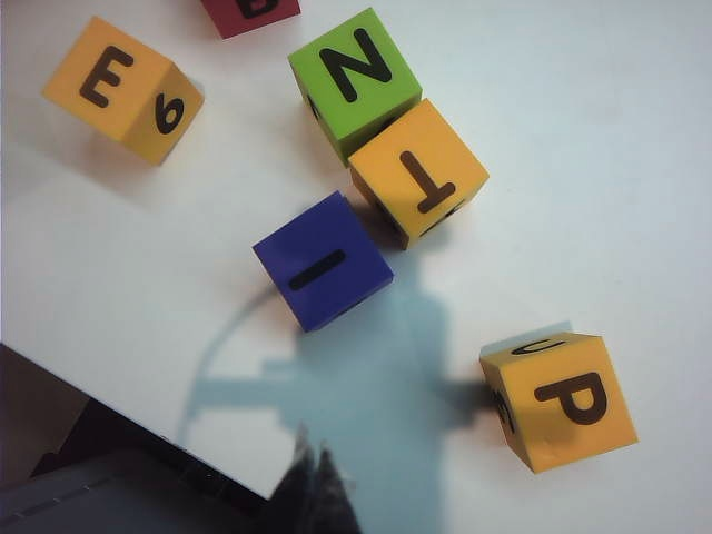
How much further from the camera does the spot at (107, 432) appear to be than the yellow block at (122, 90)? The spot at (107, 432) is farther by 654 millimeters.
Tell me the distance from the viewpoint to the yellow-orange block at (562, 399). Close to 235 millimeters.
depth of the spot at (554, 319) Somewhere near 287 millimeters.
